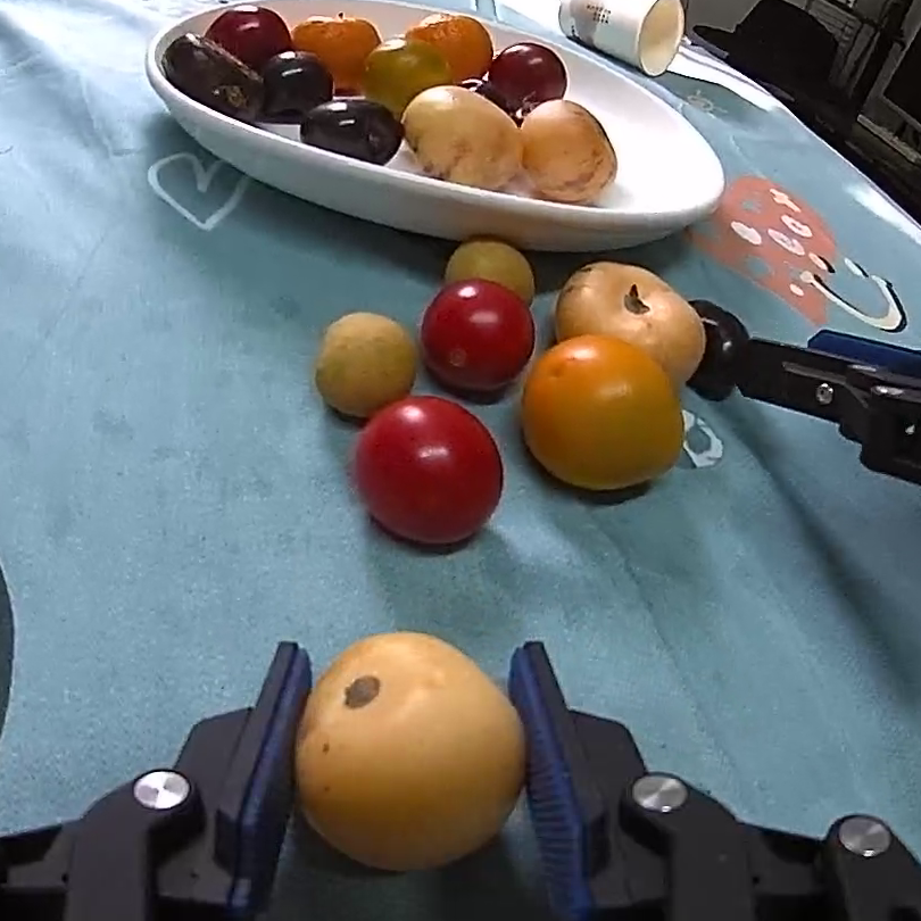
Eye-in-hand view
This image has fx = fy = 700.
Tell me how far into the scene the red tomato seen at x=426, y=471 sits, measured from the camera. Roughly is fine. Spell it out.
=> One hundred forty-three millimetres.
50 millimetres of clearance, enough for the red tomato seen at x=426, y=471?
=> Yes.
